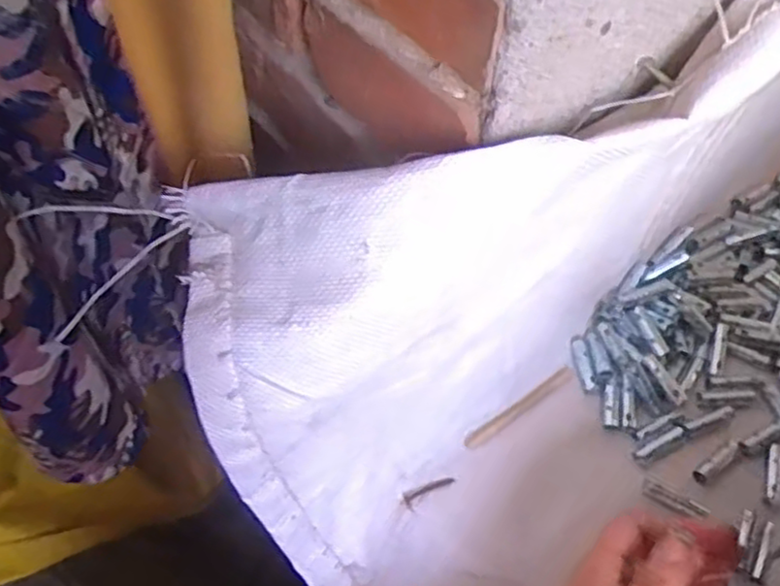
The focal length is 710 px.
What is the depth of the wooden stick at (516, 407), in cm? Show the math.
Edge pixels: (465, 446), (572, 371)
True span ≈ 8.8 cm
Apparent span = √((572 − 465)² + (446 − 371)²) = 131 px
Distance from the camera = focal length × true span / apparent span = 710 × 8.8 / 131 = 47.7 cm
